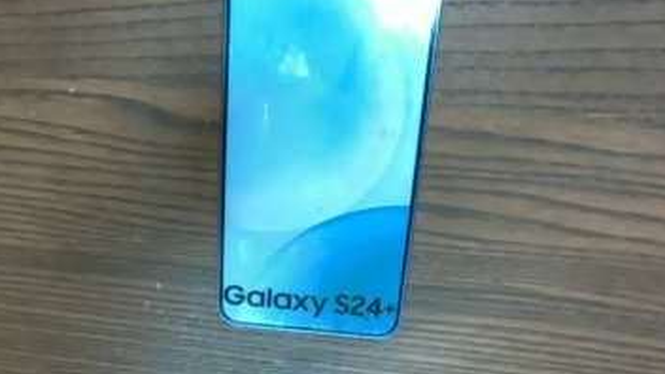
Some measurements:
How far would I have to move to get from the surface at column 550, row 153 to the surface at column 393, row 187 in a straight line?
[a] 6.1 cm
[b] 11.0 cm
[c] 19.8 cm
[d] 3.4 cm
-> a
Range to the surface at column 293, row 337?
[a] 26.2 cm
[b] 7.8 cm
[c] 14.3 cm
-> a
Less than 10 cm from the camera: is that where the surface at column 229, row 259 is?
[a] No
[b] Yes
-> a
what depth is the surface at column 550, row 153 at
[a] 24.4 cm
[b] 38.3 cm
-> a
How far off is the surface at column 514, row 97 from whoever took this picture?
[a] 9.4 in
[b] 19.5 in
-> a
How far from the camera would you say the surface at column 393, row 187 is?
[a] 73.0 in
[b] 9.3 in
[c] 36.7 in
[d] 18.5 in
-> b
